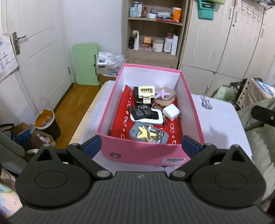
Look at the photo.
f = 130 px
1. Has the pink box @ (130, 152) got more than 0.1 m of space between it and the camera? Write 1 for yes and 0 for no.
1
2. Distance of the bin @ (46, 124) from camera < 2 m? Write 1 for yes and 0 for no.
1
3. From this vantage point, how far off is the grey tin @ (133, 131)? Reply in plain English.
Roughly 0.329 m.
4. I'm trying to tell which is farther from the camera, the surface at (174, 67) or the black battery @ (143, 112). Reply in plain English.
That's the surface at (174, 67).
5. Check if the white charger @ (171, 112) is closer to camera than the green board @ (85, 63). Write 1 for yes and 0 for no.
1
